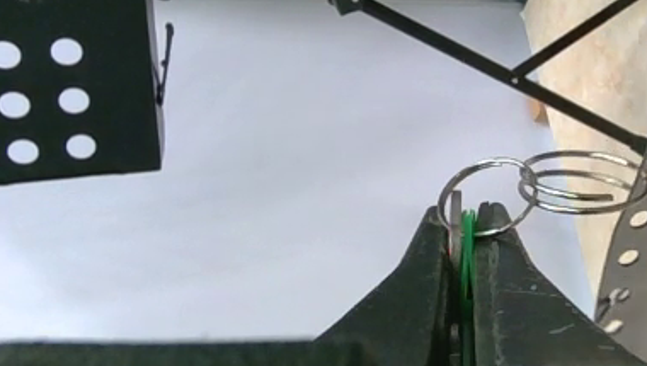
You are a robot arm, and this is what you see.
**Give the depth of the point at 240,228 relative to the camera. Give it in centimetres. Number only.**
84.3

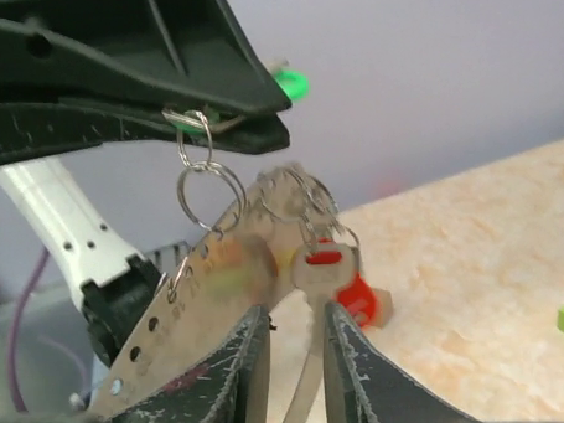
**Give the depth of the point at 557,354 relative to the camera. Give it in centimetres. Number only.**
47.9

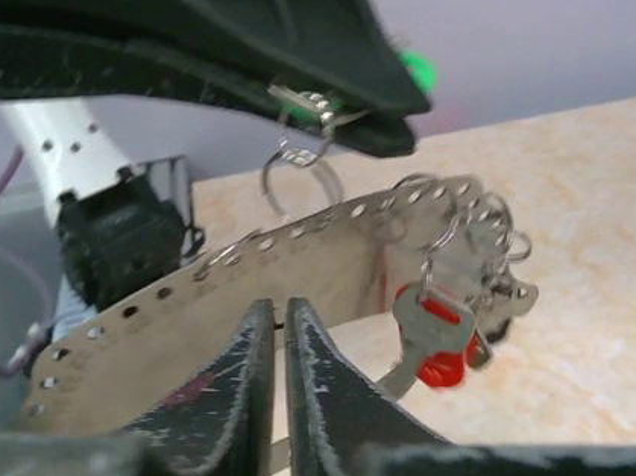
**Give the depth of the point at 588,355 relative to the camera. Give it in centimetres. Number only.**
50.4

